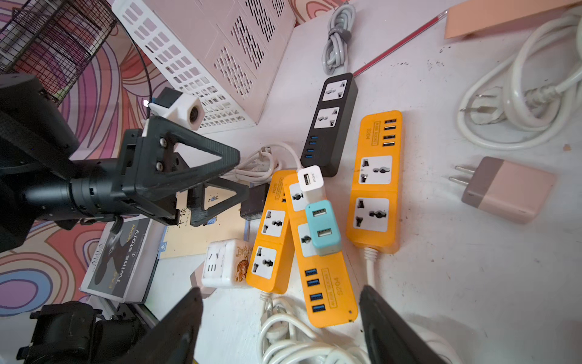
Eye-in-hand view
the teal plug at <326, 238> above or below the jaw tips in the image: above
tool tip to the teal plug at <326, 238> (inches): 3.7
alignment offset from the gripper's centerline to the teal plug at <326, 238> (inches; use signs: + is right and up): [1.5, -1.4]
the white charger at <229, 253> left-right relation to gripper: left
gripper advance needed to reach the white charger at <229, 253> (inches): 5.5
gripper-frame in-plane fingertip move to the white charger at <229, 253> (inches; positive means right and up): [-2.8, -4.4]
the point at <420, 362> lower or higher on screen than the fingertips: lower
